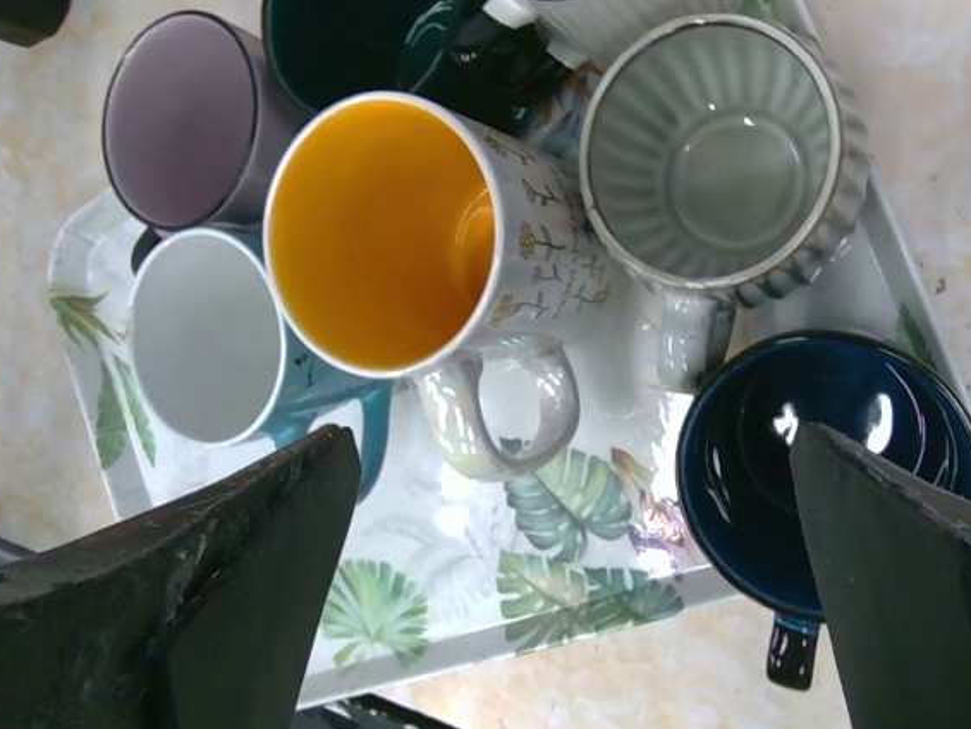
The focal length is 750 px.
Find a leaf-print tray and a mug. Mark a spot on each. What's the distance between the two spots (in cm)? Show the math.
Leaf-print tray: pixel (499, 569), depth ≈ 35.7 cm
Mug: pixel (722, 157), depth ≈ 30.4 cm
Gap in the image plane ≈ 21.0 cm
Depth gap = 35.7 - 30.4 = 5.3 cm
Distance = sqrt(gap in the image plane^2 + depth gap^2) = sqrt(21.0^2 + 5.3^2) = 21.7 cm
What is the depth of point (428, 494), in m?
0.37
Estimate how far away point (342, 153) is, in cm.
24.6
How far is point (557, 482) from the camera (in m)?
0.34
